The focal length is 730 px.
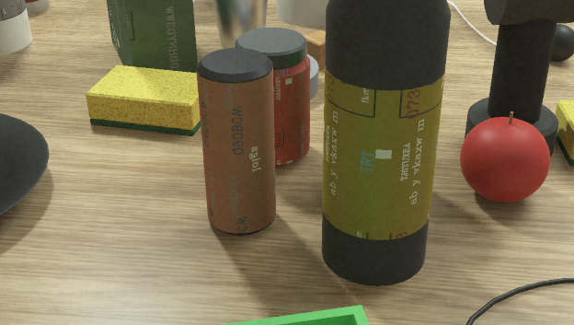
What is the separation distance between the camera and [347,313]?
440 millimetres

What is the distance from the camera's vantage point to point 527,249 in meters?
0.535

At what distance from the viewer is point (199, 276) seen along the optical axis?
516mm

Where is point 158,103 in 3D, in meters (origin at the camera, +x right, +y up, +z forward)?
(-0.118, 0.054, 0.675)

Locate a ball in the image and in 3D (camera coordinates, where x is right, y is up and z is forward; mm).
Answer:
(564, 43), at (310, 133, 799)

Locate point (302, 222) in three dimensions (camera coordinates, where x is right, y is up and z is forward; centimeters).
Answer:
(1.2, -4.7, 56.9)

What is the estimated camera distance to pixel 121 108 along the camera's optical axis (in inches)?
27.07

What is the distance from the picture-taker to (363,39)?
41.4 cm

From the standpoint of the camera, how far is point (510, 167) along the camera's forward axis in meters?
0.549

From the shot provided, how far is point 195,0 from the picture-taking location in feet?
3.326

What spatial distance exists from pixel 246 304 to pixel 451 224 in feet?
0.581

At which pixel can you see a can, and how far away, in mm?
[237,139], 507 mm

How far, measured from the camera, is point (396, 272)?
500 mm
